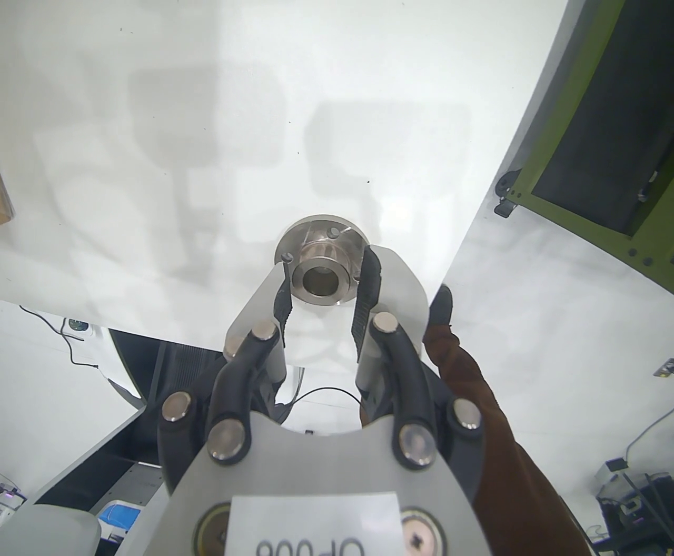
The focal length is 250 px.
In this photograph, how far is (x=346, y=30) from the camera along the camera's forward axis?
0.300ft

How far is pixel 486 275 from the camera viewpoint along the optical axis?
2.716 ft

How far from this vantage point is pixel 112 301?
0.179 metres

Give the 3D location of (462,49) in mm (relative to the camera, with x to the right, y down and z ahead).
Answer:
(52, -84, 90)

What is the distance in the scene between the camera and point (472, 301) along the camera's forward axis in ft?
2.902

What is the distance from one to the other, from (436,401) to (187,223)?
0.147 m

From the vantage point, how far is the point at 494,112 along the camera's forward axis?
10.0 centimetres

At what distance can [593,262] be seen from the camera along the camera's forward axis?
782mm

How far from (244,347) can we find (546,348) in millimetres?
1329

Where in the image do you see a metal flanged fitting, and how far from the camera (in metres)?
[320, 253], 0.133 metres

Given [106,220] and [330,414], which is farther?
[330,414]

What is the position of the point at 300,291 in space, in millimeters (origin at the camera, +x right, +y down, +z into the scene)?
(-16, 13, 141)

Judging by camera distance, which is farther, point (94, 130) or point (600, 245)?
point (600, 245)

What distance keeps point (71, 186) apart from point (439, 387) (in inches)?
8.17

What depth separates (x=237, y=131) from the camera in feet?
0.377

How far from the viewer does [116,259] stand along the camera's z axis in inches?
6.26

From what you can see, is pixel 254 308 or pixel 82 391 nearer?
pixel 254 308

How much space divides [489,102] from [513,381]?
4.529 feet
